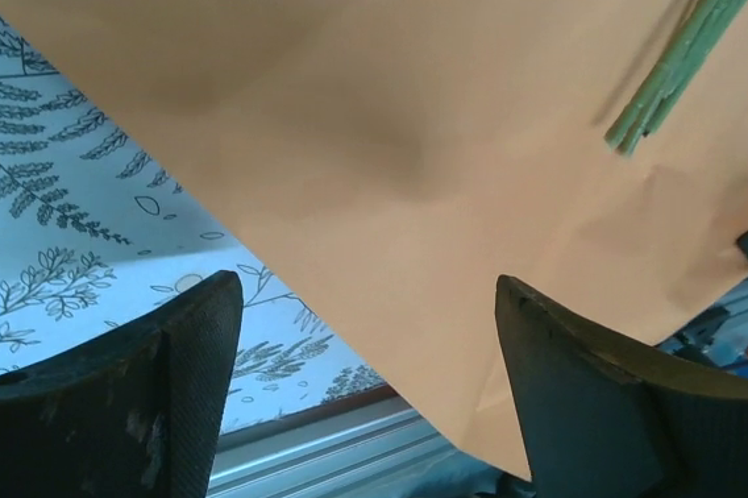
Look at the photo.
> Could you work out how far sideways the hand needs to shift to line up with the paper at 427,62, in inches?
right 0.7 inches
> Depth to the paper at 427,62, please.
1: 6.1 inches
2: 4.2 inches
1: 6.1 inches
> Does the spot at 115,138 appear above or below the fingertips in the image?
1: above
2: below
1: above
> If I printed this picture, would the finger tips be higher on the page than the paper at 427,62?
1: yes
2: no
2: no
